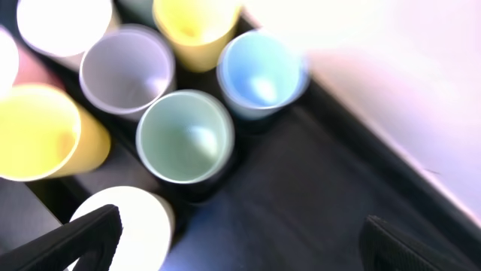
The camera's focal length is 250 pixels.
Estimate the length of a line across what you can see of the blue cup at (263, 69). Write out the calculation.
Physical size ≈ 7.5 cm
Edge pixels: (223, 94), (294, 52)
Size in the image = √((294 - 223)² + (94 - 52)²) = 82 px
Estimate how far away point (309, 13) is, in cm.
27.6
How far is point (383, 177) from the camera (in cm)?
29.2
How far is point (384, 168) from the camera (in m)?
0.28
